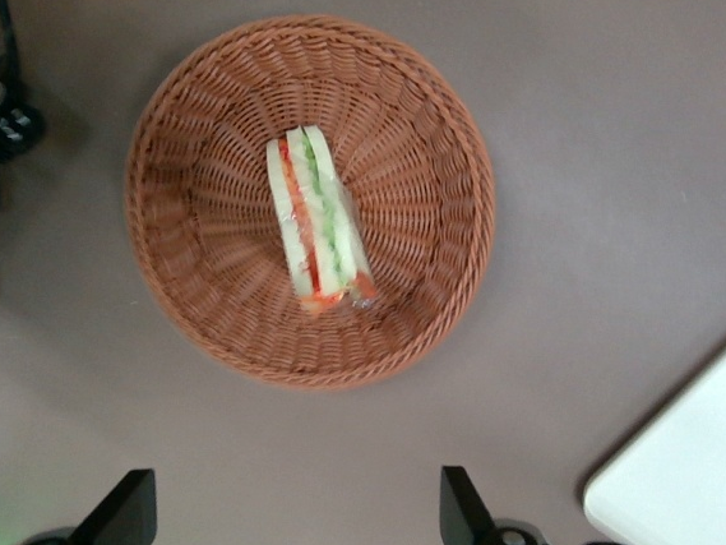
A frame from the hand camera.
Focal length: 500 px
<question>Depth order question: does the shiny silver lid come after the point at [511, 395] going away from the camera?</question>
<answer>I don't see any shiny silver lid in this image.</answer>
<question>Give a pixel on the sandwich, and its distance along the optical axis in cm.</question>
<answer>[318, 221], 34.7 cm</answer>
<question>What distance separates the basket near [199, 195] from the point at [49, 512]?</question>
<answer>41.2 cm</answer>
